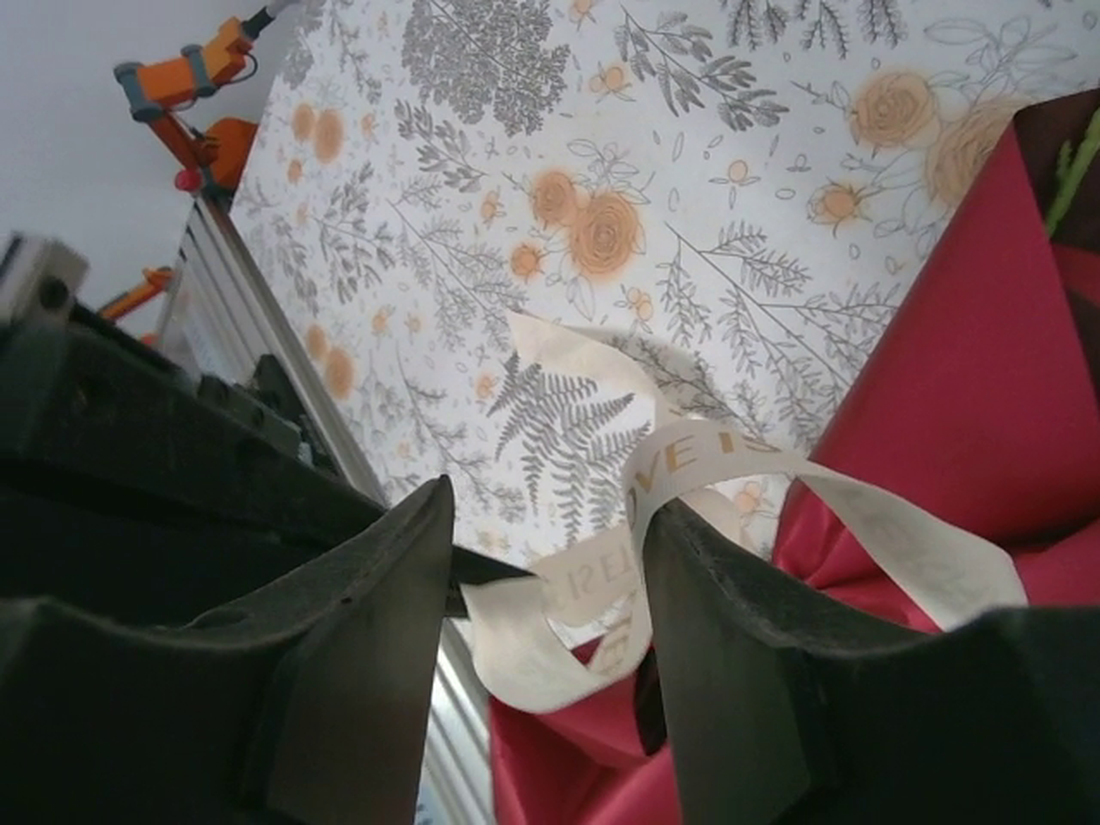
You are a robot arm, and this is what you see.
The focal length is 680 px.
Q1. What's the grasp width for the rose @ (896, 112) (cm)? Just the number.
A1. 3.0

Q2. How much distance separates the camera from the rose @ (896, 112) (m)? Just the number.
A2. 0.259

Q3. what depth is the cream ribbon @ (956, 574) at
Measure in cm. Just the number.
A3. 15.0

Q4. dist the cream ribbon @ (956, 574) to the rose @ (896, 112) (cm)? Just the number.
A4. 19.1

